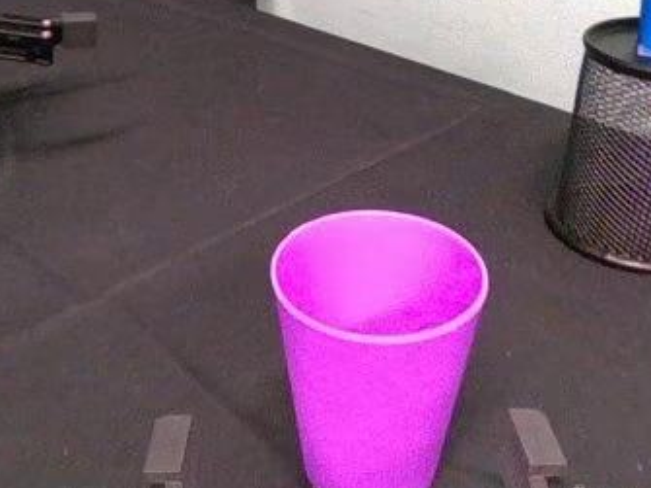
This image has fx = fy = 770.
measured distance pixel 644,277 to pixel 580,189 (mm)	50
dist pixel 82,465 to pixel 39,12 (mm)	565
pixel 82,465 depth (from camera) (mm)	266
